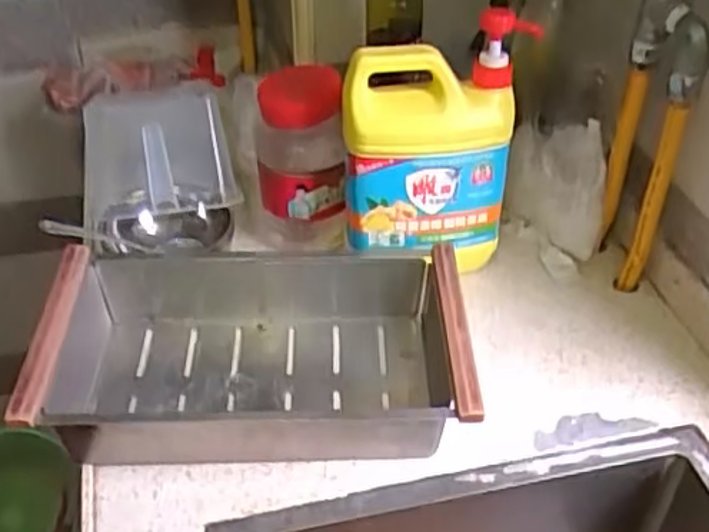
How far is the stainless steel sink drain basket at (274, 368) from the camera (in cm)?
68.4
